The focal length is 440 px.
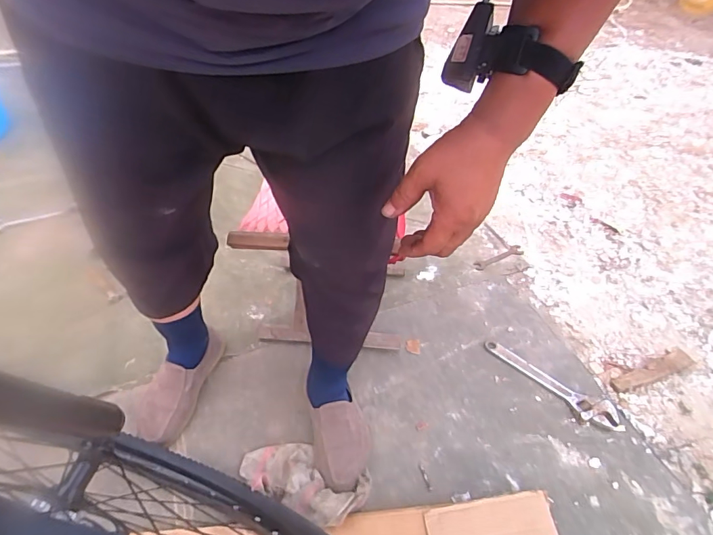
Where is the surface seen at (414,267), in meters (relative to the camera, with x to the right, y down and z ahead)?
(0.148, 0.001, 1.109)

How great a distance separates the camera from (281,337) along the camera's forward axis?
960mm

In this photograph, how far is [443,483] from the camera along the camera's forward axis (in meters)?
0.76

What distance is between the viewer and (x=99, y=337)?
3.268 ft

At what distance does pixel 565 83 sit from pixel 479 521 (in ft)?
2.10

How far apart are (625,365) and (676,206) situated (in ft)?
2.36

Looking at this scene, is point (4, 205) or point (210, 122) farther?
point (4, 205)

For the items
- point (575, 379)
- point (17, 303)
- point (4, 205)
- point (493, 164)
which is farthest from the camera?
point (4, 205)

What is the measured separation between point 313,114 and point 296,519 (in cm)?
54.9

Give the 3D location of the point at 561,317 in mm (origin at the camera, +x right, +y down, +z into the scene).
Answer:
(487, 120, 1024)

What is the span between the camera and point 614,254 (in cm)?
115.8

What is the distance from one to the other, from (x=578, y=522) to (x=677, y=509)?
0.18 metres

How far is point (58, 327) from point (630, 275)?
1.38m

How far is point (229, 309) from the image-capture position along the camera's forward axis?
1041 mm

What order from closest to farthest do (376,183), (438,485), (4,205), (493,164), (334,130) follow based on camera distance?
(493,164) → (334,130) → (376,183) → (438,485) → (4,205)

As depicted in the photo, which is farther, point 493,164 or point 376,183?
point 376,183

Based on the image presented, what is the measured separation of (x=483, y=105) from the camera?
1.240 feet

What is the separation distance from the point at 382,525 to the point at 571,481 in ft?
1.10

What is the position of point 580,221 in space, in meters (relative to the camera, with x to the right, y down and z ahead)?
(0.662, -0.135, 1.270)

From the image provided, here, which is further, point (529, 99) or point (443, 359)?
point (443, 359)

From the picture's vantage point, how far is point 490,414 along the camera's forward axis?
33.61 inches

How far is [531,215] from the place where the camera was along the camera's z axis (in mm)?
1316

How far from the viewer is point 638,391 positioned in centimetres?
86.7
